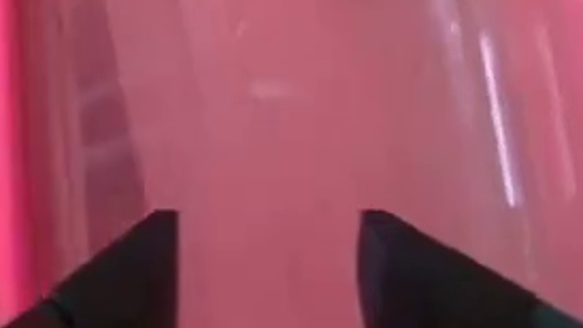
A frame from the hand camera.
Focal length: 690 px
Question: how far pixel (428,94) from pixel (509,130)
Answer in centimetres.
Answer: That's roughly 2.4 centimetres.

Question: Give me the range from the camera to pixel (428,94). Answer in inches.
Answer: Pixel (428,94) sits about 7.4 inches away.

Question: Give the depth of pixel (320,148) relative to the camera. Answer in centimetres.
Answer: It's 17.9 centimetres away.

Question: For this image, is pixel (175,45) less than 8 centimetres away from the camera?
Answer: no

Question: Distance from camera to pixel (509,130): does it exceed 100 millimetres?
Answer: yes

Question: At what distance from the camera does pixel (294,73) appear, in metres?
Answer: 0.179 metres from the camera.

